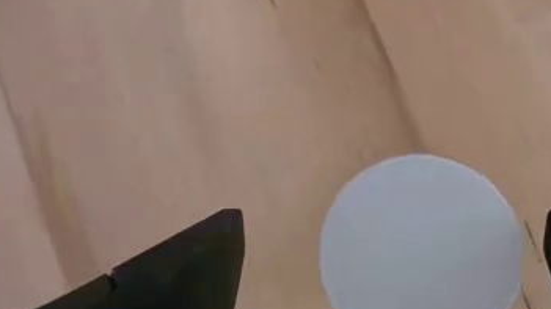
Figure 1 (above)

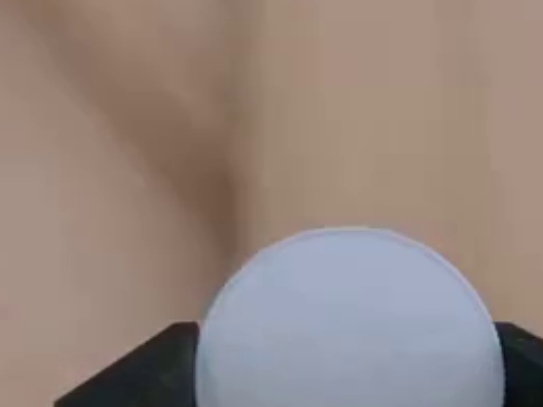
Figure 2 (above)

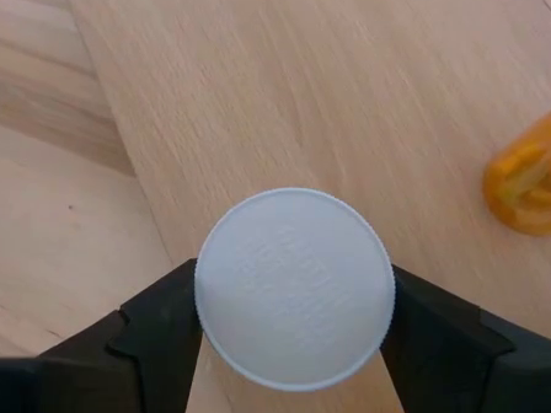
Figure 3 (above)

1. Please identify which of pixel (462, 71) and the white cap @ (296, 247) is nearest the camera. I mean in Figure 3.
Of pixel (462, 71) and the white cap @ (296, 247), the camera is closer to the white cap @ (296, 247).
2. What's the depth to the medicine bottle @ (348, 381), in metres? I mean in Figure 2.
Looking through the camera, the medicine bottle @ (348, 381) is about 0.094 m away.
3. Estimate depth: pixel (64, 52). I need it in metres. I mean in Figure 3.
Pixel (64, 52) appears at a camera distance of 0.247 m.
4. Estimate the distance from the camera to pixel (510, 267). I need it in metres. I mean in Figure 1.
Pixel (510, 267) lies at roughly 0.103 m from the camera.
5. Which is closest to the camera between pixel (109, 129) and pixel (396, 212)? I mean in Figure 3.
Weighing pixel (109, 129) against pixel (396, 212) for camera distance, the nearer is pixel (396, 212).
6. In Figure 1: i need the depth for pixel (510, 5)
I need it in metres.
The camera sees pixel (510, 5) at a depth of 0.170 m.
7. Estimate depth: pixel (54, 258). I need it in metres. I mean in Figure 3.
The image puts pixel (54, 258) at a depth of 0.220 m.
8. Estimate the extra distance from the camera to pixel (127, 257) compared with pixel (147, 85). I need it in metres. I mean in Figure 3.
The depth of pixel (127, 257) minus the depth of pixel (147, 85) comes out to 0.031 m.
